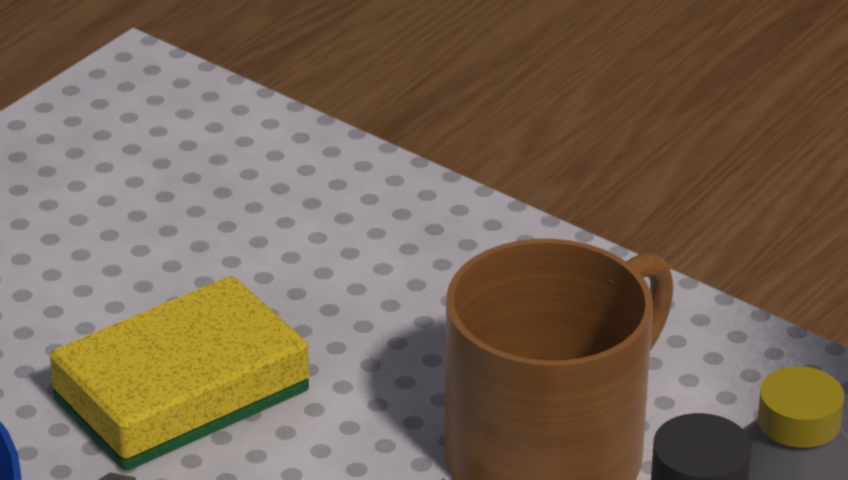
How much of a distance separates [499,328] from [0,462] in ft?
0.719

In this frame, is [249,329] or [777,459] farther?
[249,329]

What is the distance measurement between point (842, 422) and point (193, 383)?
0.278 meters

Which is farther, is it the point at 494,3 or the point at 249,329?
the point at 494,3

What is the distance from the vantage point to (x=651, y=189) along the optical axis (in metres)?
2.877

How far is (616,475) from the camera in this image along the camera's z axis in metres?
1.214

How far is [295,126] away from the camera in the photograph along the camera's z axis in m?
1.441

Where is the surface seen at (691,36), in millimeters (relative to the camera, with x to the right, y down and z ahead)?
(282, -214, 3099)

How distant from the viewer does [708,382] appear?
4.216 ft

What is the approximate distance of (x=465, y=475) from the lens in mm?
1221

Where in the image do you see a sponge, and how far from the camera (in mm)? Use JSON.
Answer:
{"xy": [179, 372], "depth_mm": 1246}

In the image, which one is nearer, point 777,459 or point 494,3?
point 777,459

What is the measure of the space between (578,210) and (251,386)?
1.613 metres

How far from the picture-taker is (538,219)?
138.1cm

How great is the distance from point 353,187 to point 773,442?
39.0cm

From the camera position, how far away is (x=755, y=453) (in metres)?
1.063

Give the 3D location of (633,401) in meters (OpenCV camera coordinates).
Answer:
(0.085, 0.066, 1.199)

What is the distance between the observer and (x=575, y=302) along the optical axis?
124.6 centimetres
